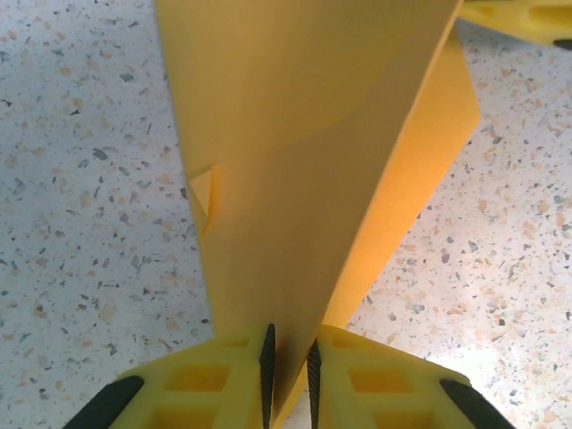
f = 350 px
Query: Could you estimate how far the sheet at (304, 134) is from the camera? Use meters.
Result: 0.110
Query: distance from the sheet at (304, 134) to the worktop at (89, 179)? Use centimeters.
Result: 6.9
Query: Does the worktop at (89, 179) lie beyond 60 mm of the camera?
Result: Yes.
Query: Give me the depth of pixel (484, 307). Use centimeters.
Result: 11.1
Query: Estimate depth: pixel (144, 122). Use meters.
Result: 0.111
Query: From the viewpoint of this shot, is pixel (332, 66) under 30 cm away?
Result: Yes.
